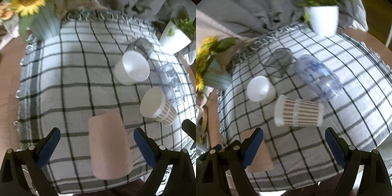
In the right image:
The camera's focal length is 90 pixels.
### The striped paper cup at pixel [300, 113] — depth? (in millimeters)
170 millimeters

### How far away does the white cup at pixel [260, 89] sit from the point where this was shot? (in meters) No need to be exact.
0.22 meters

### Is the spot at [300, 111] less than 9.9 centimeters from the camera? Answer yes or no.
no

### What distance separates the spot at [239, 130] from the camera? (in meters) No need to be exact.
0.26 meters

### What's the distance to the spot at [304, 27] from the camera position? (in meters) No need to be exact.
0.39 meters

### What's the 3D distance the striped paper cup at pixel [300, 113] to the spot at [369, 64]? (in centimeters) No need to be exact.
29 centimeters

